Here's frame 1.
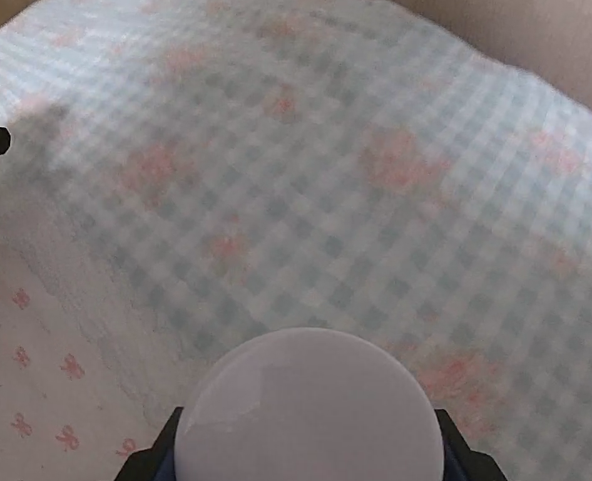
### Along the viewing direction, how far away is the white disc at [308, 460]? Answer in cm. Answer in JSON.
{"value_cm": 8.1}

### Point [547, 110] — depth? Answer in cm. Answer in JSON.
{"value_cm": 23.7}

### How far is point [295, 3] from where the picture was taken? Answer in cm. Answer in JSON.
{"value_cm": 32.6}

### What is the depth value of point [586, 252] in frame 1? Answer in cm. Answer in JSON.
{"value_cm": 17.4}

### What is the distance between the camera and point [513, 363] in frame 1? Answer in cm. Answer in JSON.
{"value_cm": 14.7}

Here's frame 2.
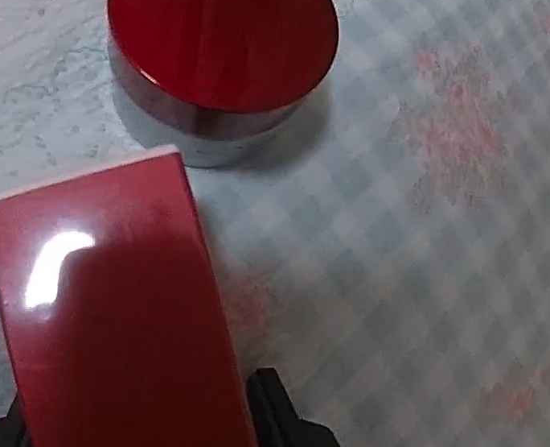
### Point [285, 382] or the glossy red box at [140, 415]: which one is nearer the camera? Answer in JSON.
{"value": "glossy red box at [140, 415]"}

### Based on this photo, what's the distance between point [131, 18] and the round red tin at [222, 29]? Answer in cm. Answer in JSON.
{"value_cm": 1.8}

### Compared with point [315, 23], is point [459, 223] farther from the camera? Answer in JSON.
{"value": true}

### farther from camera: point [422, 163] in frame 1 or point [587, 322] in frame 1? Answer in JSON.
{"value": "point [422, 163] in frame 1"}

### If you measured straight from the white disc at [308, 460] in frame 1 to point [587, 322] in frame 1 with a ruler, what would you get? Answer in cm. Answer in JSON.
{"value_cm": 16.4}

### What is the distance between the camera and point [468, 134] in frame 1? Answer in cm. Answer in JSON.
{"value_cm": 22.1}

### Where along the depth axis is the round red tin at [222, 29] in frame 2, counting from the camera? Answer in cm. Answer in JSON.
{"value_cm": 9.5}

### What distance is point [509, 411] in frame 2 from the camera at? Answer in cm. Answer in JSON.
{"value_cm": 15.5}

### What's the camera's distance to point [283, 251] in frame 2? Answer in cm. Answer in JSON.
{"value_cm": 13.1}

